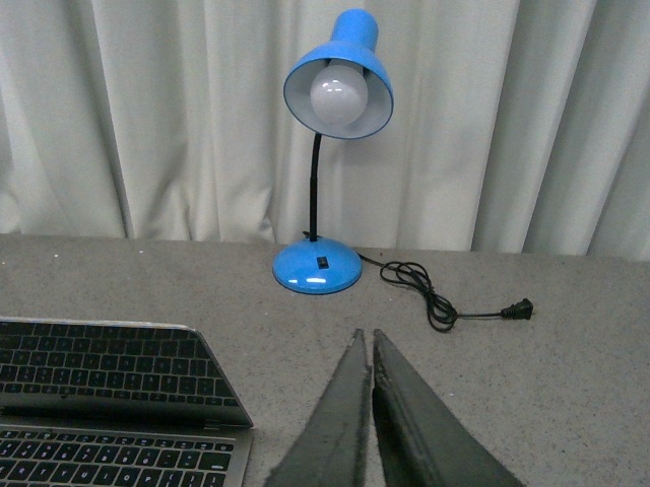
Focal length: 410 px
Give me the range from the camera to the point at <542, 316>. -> 55.1 cm
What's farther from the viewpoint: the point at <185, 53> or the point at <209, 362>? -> The point at <185, 53>
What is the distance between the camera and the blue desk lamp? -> 60.5 cm
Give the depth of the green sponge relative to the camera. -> I can't answer that: there isn't a green sponge in the photo.
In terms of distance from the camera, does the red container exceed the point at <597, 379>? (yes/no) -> I can't spot any red container.
